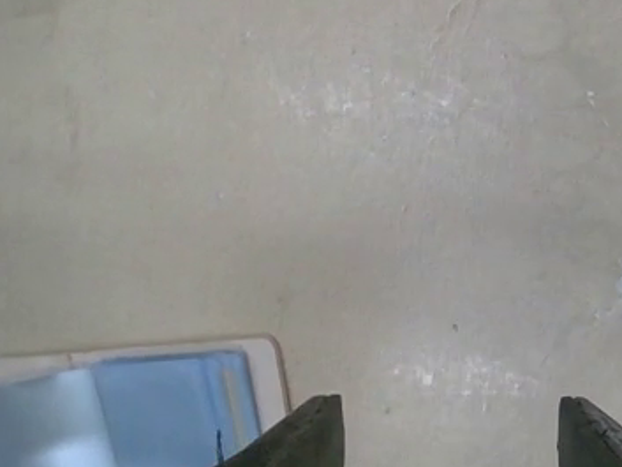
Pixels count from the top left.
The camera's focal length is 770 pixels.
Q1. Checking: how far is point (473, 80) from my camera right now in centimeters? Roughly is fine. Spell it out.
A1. Twenty-four centimetres.

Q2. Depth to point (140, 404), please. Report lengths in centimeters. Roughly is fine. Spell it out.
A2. Thirty-two centimetres.

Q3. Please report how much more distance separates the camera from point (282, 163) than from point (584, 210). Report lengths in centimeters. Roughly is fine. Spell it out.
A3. Five centimetres.

